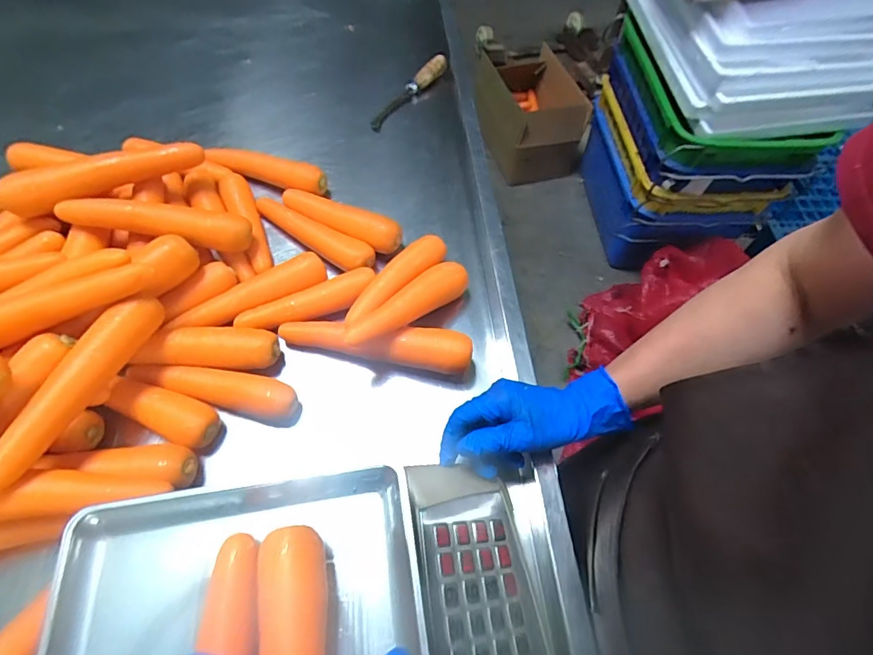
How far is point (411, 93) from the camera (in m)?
0.77
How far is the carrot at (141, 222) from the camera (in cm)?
55.9
